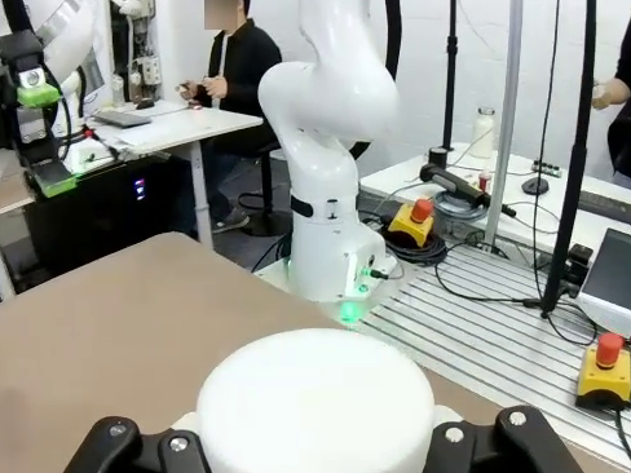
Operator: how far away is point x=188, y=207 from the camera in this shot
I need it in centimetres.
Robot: 229 centimetres.
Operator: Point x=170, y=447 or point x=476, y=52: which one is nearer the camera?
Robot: Point x=170, y=447.
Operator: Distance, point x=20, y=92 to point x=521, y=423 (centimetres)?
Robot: 31 centimetres.
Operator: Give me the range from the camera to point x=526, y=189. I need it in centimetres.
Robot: 113 centimetres.
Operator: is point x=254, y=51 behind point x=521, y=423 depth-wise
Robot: Yes.
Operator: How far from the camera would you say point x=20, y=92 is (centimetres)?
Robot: 25 centimetres.
